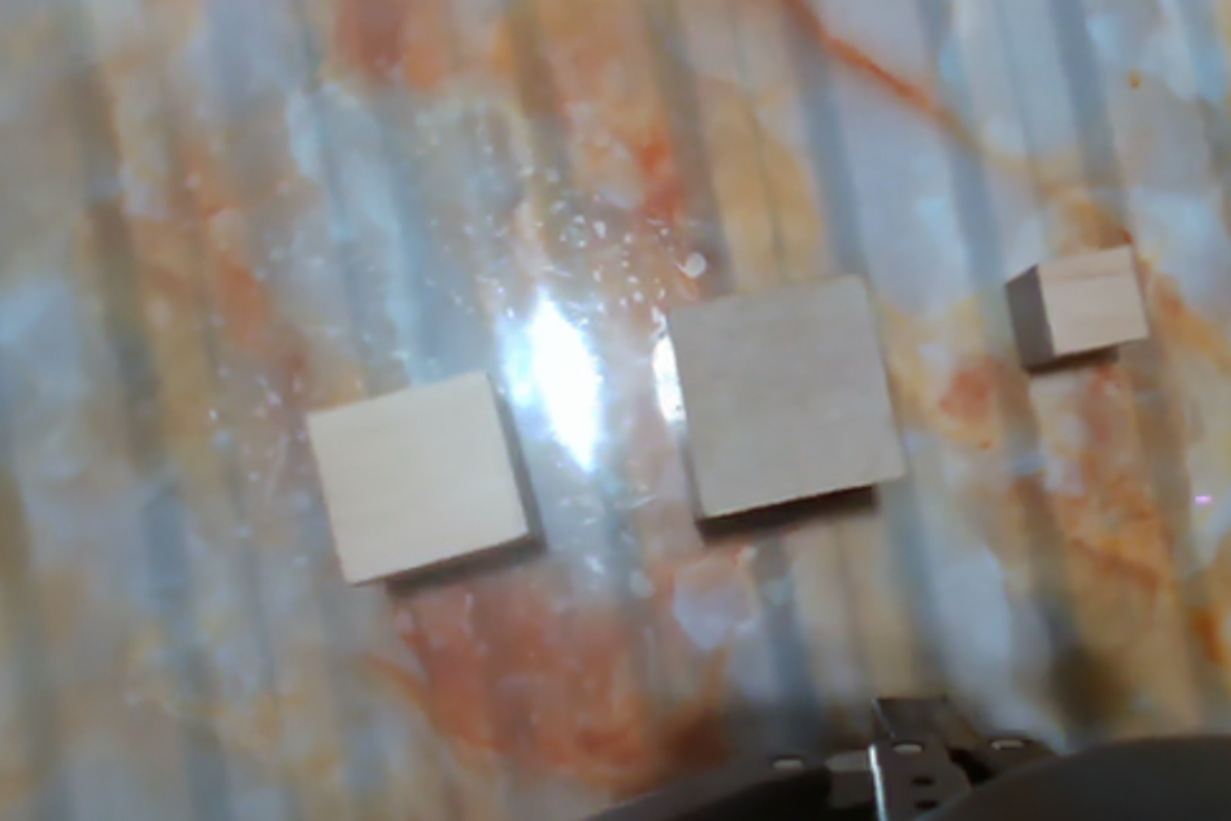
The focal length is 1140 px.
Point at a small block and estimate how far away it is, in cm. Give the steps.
Pixel: (414, 457)
Edges: (327, 501), (509, 455)
Size in the image = sqrt((509 - 327)**2 + (501 - 455)**2) = 188 px
Physical size ~ 5.0 cm
Depth = focal length * physical size / size in the image = 1140 * 5.0 / 188 = 30.3 cm
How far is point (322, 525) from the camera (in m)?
0.357
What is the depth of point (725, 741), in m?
0.364
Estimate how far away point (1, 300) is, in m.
0.353
